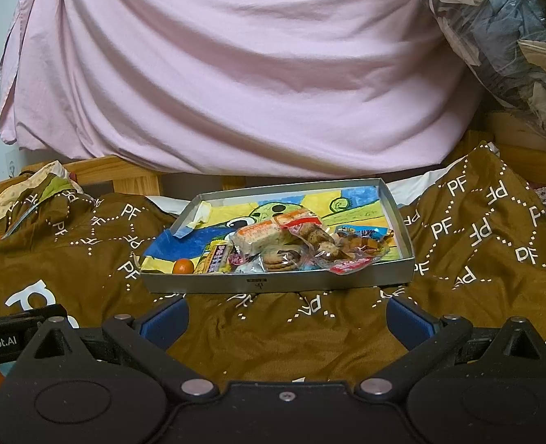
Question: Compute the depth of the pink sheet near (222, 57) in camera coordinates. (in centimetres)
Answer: It's roughly 54.5 centimetres from the lens.

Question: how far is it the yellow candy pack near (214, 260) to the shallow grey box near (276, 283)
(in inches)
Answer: Looks like 4.3 inches.

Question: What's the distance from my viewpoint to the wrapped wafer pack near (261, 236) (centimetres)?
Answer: The camera is 39.8 centimetres from the wrapped wafer pack near (261, 236).

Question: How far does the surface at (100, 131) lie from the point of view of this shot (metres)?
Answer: Around 0.605 metres.

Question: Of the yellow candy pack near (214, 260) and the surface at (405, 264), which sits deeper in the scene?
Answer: The yellow candy pack near (214, 260) is more distant.

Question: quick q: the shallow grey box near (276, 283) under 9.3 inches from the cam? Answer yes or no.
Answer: No.

